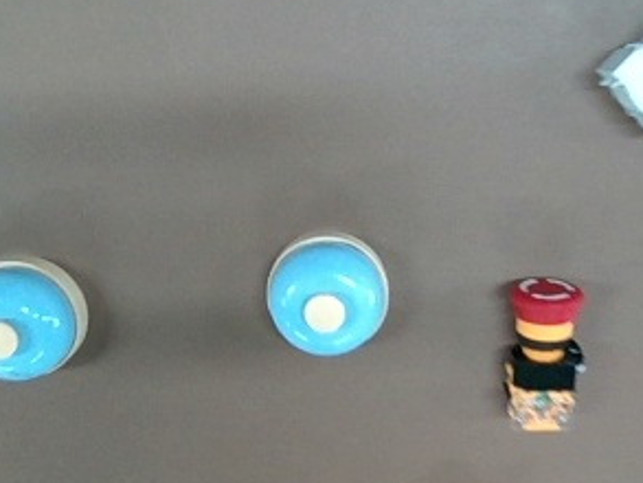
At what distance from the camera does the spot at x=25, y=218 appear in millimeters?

approximately 459 millimeters

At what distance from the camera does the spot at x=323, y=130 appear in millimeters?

approximately 437 millimeters

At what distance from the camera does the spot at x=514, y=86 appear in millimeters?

approximately 425 millimeters

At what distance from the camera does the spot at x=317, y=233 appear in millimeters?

approximately 449 millimeters

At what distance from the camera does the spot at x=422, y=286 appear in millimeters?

approximately 452 millimeters

